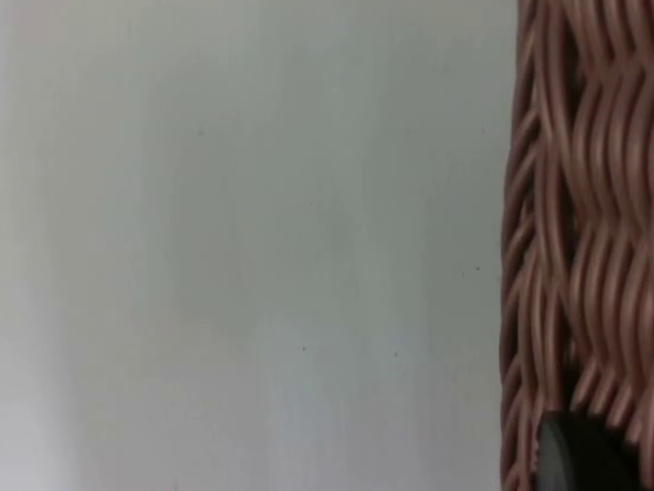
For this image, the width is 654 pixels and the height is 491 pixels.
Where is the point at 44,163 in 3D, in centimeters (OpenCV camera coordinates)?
(-7.6, -2.2, 19.7)

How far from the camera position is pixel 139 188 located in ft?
0.684

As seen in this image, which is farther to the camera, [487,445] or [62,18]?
[487,445]

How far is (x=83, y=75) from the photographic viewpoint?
0.663ft

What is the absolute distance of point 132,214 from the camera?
0.680 feet

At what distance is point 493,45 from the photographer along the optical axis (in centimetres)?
27.1

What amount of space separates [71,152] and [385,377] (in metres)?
0.124

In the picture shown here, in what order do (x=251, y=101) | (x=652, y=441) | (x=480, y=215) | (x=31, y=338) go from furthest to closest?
1. (x=480, y=215)
2. (x=251, y=101)
3. (x=31, y=338)
4. (x=652, y=441)

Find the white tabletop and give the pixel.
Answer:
[227, 264]

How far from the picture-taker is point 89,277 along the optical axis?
0.201 metres

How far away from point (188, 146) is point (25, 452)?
9.6cm

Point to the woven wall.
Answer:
[607, 240]

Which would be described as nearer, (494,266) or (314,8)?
(314,8)

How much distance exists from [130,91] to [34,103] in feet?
0.085

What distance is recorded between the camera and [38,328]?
19.5cm

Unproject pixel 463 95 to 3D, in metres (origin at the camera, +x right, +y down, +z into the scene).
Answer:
(0.050, -0.055, 0.264)

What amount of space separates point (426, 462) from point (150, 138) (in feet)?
0.476

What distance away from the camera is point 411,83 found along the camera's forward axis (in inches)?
9.99

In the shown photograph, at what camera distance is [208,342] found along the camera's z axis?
21.7 centimetres
